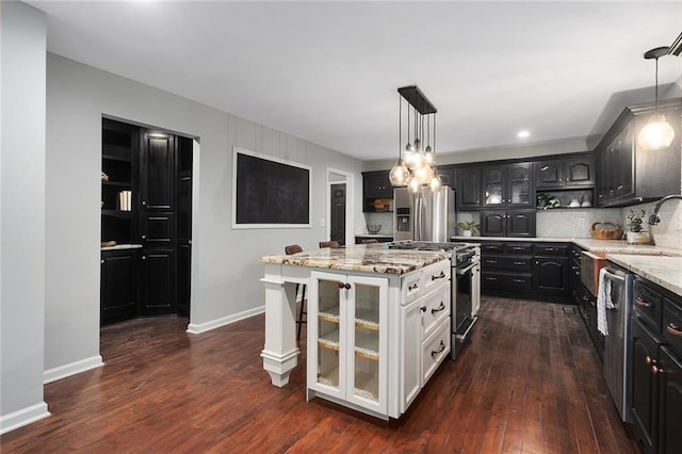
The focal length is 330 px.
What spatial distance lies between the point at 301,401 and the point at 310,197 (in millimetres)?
3454

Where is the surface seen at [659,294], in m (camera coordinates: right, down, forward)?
(1.37, 0.29, 1.44)

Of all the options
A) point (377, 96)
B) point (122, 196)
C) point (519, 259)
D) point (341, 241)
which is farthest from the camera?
point (341, 241)

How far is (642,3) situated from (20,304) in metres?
4.02

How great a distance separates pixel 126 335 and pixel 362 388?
9.12ft

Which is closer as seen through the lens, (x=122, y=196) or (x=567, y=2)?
(x=567, y=2)

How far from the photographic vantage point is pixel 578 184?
505 centimetres

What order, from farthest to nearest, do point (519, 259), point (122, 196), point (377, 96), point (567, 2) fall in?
point (519, 259), point (122, 196), point (377, 96), point (567, 2)

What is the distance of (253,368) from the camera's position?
8.77 feet

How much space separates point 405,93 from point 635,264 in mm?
2287

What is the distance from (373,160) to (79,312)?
5.53 m

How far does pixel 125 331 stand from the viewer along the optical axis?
357cm

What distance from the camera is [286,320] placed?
7.64 ft

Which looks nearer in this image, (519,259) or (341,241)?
(519,259)

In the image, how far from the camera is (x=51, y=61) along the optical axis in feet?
8.23

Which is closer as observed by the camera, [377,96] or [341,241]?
[377,96]

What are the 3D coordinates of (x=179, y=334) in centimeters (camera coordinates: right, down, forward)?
(-170, 113, 352)

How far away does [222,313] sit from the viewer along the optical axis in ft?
12.5

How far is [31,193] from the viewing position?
6.57 ft

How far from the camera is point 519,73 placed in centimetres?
282

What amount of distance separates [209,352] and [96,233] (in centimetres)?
138

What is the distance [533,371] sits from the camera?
2629mm

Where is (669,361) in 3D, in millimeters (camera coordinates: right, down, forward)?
(1280, 525, 1299)
